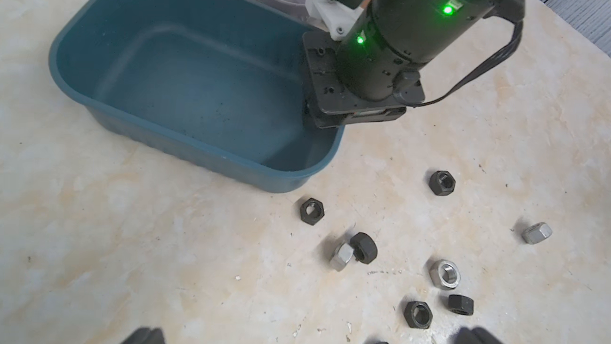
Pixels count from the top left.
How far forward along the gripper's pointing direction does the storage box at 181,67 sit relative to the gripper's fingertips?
27.6 centimetres.
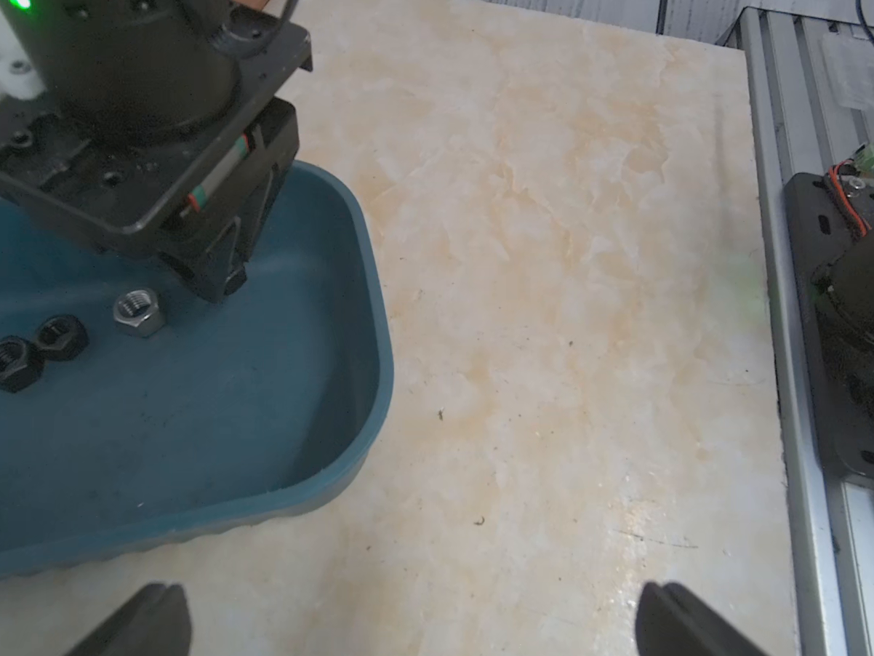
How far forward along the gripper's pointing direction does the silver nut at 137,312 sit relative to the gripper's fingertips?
17.0 centimetres.
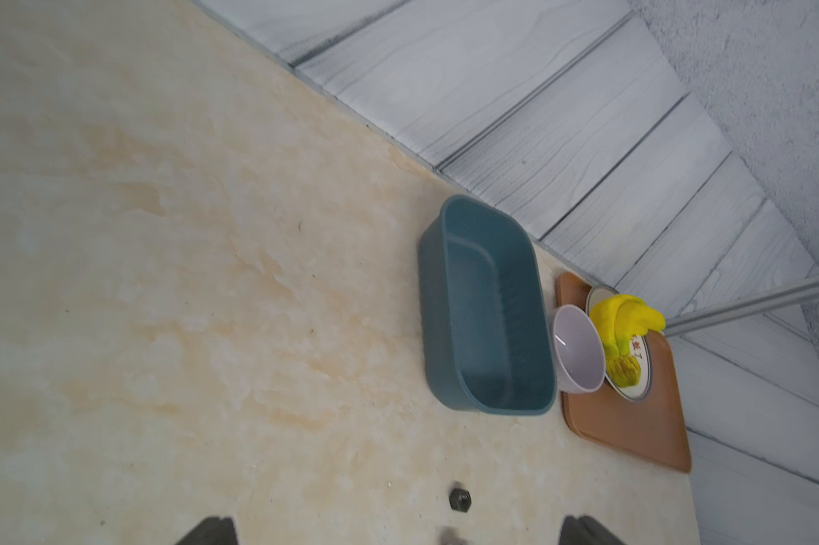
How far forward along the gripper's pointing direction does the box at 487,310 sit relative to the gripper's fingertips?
38.5 centimetres.
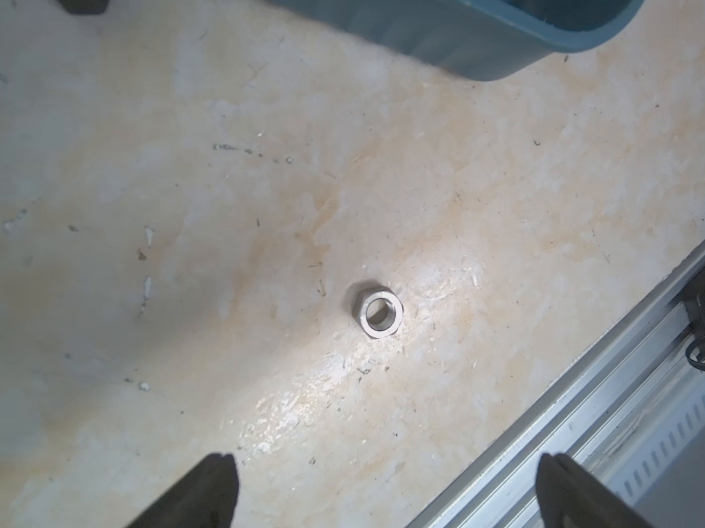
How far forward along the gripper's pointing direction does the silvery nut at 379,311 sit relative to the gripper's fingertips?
8.8 centimetres.
